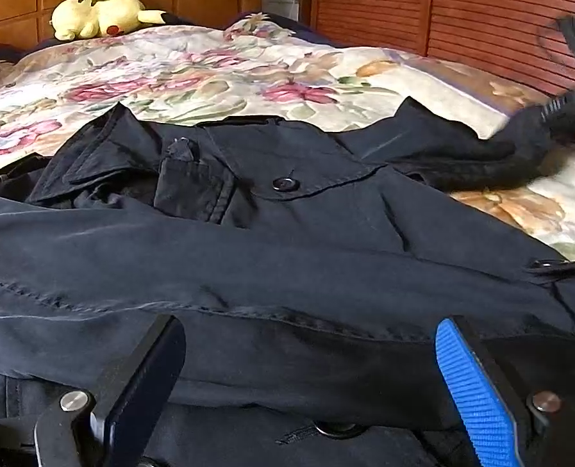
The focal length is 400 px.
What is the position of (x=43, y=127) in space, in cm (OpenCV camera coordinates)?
(-38.1, -15.9, 51.6)

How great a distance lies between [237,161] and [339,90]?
1.166 feet

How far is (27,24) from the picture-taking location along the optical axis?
1.17 metres

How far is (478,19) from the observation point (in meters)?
0.77

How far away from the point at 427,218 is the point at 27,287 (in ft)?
0.94

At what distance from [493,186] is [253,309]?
30.5cm

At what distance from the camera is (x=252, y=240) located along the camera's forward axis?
0.27m

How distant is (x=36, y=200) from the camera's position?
0.992 feet

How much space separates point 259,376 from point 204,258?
0.10 m

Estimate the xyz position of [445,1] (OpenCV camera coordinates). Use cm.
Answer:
(40.0, -59.6, 83.3)

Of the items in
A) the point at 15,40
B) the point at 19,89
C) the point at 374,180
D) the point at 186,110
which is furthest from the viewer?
the point at 15,40

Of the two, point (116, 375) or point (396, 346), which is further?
point (396, 346)

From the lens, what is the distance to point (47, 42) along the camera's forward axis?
3.728 ft

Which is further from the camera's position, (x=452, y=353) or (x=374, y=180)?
(x=374, y=180)

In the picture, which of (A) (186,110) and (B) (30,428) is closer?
(B) (30,428)

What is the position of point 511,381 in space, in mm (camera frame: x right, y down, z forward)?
(51, 35, 76)

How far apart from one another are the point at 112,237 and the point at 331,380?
0.18 meters

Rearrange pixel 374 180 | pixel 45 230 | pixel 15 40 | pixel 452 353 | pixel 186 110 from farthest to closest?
pixel 15 40, pixel 186 110, pixel 374 180, pixel 45 230, pixel 452 353

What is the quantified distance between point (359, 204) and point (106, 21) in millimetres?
1331

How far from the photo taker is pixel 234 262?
9.76 inches

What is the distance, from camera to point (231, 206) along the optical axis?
31.9 centimetres

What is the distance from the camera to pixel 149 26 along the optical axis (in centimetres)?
125.1

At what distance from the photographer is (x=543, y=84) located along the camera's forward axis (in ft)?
2.21
